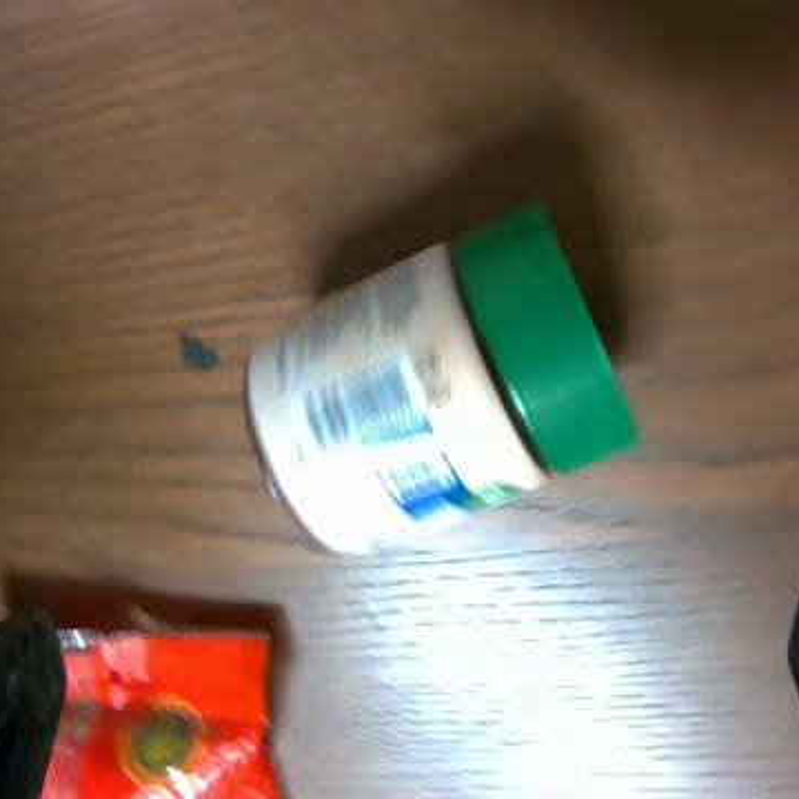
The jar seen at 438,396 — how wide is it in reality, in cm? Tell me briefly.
The width across the jar seen at 438,396 works out to 8.0 centimeters.
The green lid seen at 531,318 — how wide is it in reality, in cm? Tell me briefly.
The width across the green lid seen at 531,318 works out to 2.3 centimeters.
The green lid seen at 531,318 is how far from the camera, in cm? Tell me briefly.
The green lid seen at 531,318 is at a depth of 15.4 centimeters.
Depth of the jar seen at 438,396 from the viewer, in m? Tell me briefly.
In camera coordinates, the jar seen at 438,396 has a depth of 0.156 meters.
